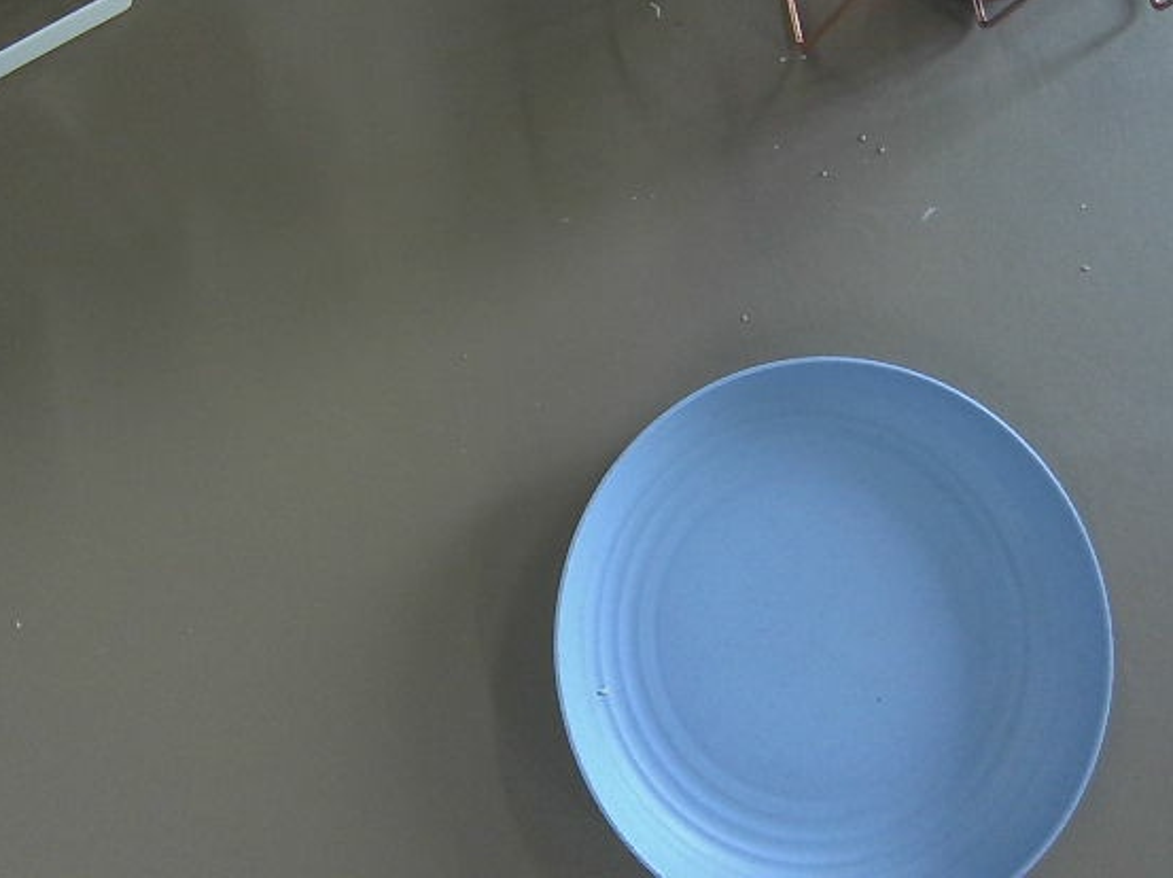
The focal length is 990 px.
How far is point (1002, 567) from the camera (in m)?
0.412
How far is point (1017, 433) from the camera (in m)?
0.401
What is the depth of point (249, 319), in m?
0.402
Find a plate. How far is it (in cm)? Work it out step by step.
Position in the image: (836, 639)
Edge pixels: (556, 618), (1108, 618)
Size in the image = 1108 - 556 = 552 px
Physical size ≈ 22.5 cm
Depth = focal length · physical size / size in the image = 990 · 22.5 / 552 = 40.4 cm
